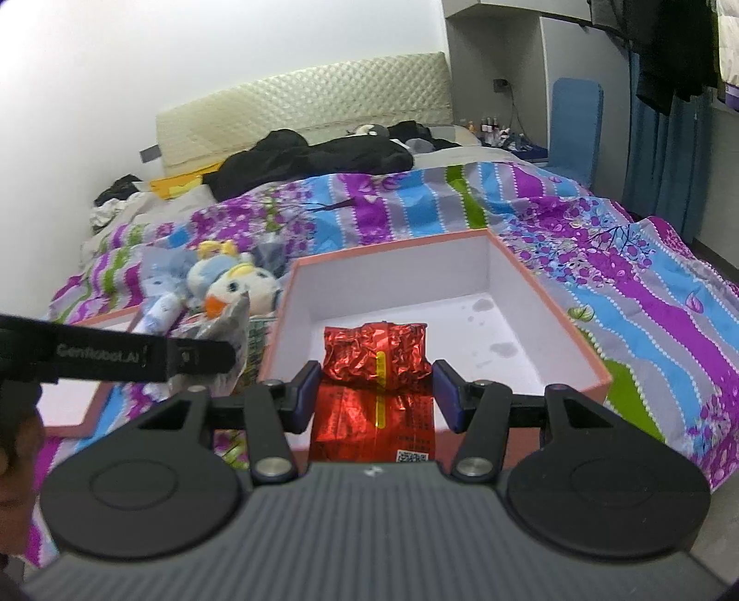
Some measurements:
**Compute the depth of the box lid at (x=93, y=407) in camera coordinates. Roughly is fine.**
roughly 0.40 metres

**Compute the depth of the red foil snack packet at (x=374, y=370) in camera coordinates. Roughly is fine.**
roughly 0.14 metres

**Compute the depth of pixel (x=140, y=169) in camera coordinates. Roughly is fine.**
roughly 1.86 metres

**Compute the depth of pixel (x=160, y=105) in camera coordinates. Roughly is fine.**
roughly 1.67 metres

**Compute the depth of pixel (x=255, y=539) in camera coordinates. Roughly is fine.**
roughly 0.04 metres

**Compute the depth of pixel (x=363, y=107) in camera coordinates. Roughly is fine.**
roughly 1.83 metres

